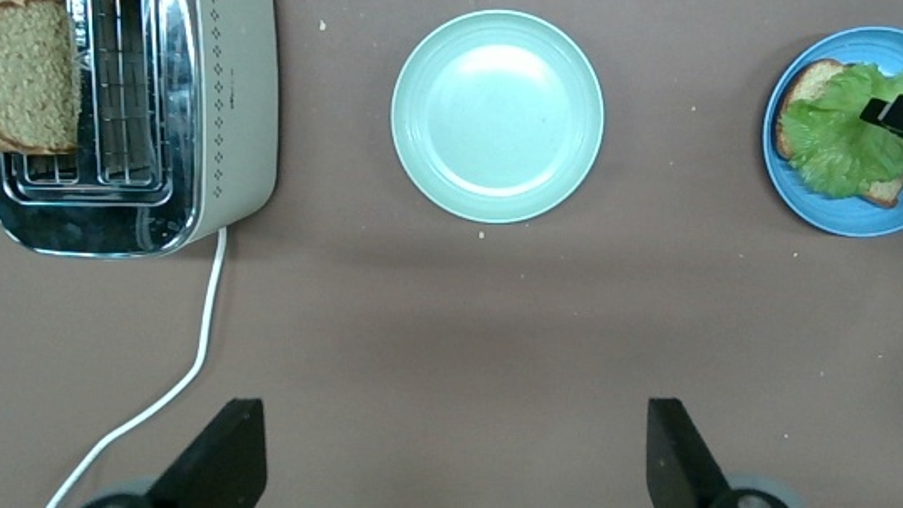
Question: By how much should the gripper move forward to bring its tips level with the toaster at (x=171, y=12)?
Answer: Around 0.293 m

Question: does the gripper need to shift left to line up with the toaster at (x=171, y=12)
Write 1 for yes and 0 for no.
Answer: 1

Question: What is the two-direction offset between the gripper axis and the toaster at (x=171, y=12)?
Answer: Left 0.216 m; up 0.143 m

